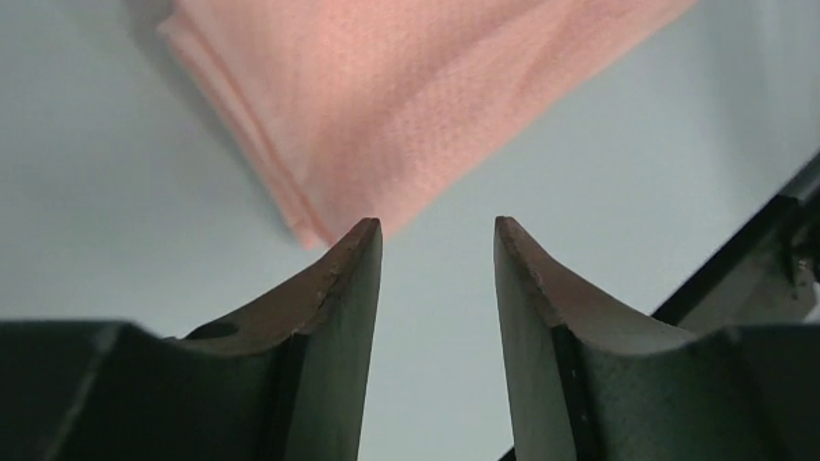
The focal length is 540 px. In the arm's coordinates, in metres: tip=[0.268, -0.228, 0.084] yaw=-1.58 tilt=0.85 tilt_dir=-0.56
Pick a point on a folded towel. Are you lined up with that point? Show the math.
Folded towel: at (438, 12)
Going straight down, the gripper lands at: (338, 178)
Error right in the image ≈ 0.045 m
Error up in the image ≈ 0.063 m
Image right, in the arm's axes = (cos(yaw), sin(yaw)) = (cos(-1.58), sin(-1.58)) = (-0.009, -1.000)
Image up, in the arm's axes = (-sin(yaw), cos(yaw)) = (1.000, -0.009)
Move = error right × image right + error up × image up = 0.045 × (-0.009, -1.000) + 0.063 × (1.000, -0.009) = (0.063, -0.046) m
New position = tip + move = (0.268, -0.228) + (0.063, -0.046) = (0.331, -0.274) m
Length of the move = √(0.063² + (-0.046)²) = 0.078 m
Lined up (within 0.02 m)? 0.078 ≥ 0.02, so no
